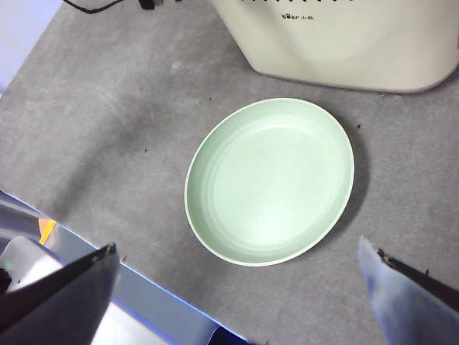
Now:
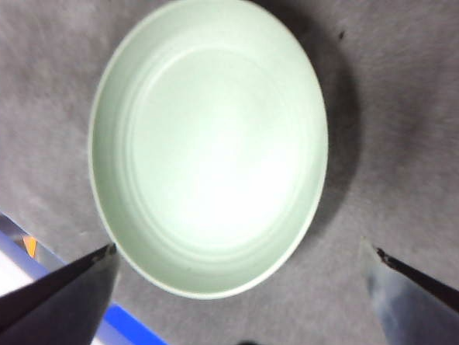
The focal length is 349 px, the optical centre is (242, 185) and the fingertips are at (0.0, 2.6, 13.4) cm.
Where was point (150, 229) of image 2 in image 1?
[218, 232]
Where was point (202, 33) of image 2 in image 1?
[276, 119]
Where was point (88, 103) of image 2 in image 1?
[181, 155]
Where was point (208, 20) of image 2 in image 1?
[281, 112]
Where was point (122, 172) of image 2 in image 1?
[205, 196]
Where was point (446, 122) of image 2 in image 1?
[416, 168]
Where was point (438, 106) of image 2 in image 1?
[411, 161]
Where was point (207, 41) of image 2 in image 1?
[278, 123]
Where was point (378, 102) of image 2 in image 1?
[379, 159]
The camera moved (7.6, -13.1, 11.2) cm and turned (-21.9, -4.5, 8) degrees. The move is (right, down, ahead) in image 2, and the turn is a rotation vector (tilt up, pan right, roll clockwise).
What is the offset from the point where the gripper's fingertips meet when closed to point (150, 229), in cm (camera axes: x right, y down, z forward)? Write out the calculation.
Same point in image 1: (218, 232)
Lens distortion: small
Corrected for the turn = (218, 232) rotated by (21.9, 4.5, -8) degrees = (243, 98)
Parallax in y = 98 − 229 = -131 px
Pixels from centre = 98 − 185 = -87 px
Depth = (focal length × move down − pixels from centre × move ahead) / parallax = (349 × (-13.1) − (-87) × 11.2) / (-131) = (-4571.9 − (-974.4)) / (-131) = -3597.5 / (-131) = 27.5 cm
Right of the camera = (x − centre x) × depth / focal length = (150 − 242) × 27.5 / 349 = -7.2 cm
Down from the camera = (y − centre y) × depth / focal length = (229 − 185) × 27.5 / 349 = 3.5 cm
From the fingertips = (right, down, depth) − fingertips = (-7.2, 3.5, 27.5) − (0.0, 2.6, 13.4) = (-7.2, 0.9, 14.1) cm
Between the fingers? no
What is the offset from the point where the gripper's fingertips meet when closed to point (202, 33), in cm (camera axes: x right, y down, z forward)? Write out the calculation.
Same point in image 1: (276, 119)
Lens distortion: small
Corrected for the turn = (276, 119) rotated by (21.9, 4.5, -8) degrees = (291, -47)
Parallax in x = 291 − 202 = 89 px
Pixels from centre = 291 − 242 = 49 px
Depth = (focal length × move right − pixels from centre × move ahead) / parallax = (349 × 7.6 − 49 × 11.2) / 89 = (2652.4 − 548.8) / 89 = 2103.6 / 89 = 23.6 cm
Right of the camera = (x − centre x) × depth / focal length = (202 − 242) × 23.6 / 349 = -2.7 cm
Down from the camera = (y − centre y) × depth / focal length = (33 − 185) × 23.6 / 349 = -10.3 cm
From the fingertips = (right, down, depth) − fingertips = (-2.7, -10.3, 23.6) − (0.0, 2.6, 13.4) = (-2.7, -12.9, 10.2) cm
Between the fingers? no
